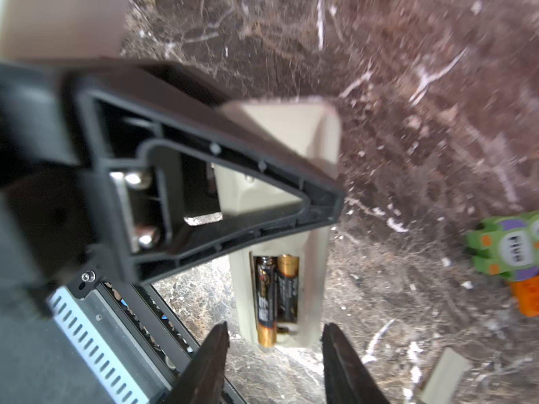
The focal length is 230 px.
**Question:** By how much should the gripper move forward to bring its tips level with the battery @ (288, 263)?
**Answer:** 0.024 meters

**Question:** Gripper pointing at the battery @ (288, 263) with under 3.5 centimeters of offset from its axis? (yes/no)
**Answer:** Yes

